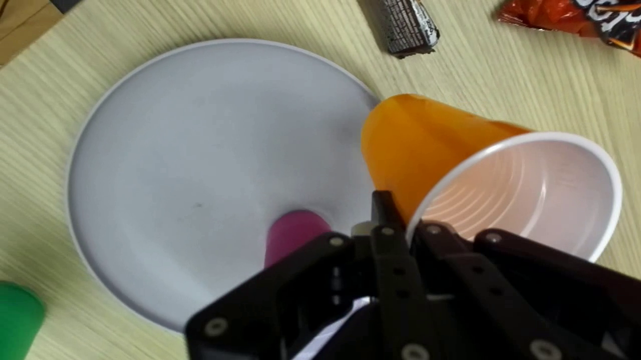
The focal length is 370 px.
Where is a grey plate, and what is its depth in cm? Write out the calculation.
Pixel: (219, 144)
Edges: (77, 247), (359, 81)
Apparent span = sqrt((359 - 77)^2 + (247 - 81)^2) = 327 px
Physical span: about 24.3 cm
Distance from the camera = focal length * physical span / apparent span = 370 * 24.3 / 327 = 27.5 cm
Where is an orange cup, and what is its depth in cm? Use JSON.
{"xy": [479, 174], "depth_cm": 20.5}
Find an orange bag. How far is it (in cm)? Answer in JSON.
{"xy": [606, 19], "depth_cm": 23.4}
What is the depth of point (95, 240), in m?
0.281
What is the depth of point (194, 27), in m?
0.245
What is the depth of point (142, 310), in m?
0.309
